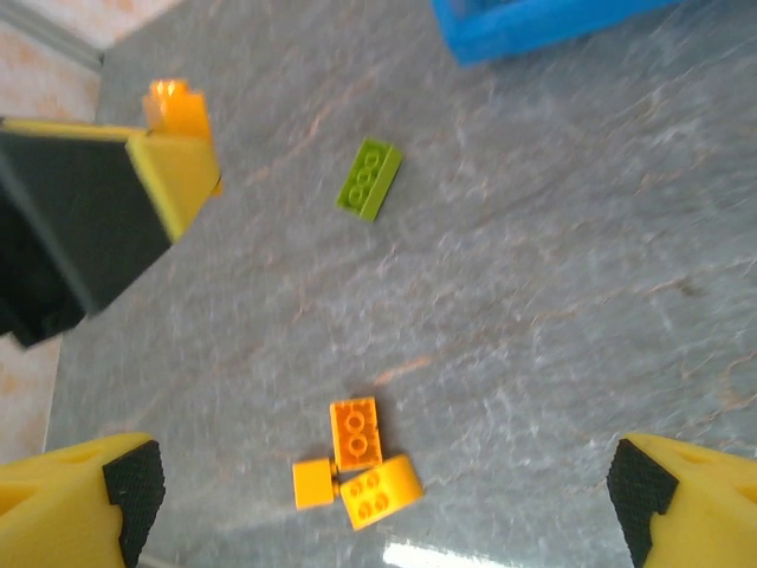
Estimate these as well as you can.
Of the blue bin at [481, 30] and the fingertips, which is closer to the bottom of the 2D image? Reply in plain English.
The fingertips are nearer the bottom of the 2D image than the blue bin at [481, 30].
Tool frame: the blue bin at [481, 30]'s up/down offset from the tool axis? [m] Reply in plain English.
Move 0.089 meters up.
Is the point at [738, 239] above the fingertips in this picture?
Yes.
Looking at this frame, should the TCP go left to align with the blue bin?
No.
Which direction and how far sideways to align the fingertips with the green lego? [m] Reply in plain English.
Looks like 0.006 meters to the left.
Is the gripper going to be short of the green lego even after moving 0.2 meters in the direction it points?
Yes.
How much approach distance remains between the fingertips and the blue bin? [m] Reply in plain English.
I'd say 0.286 meters.
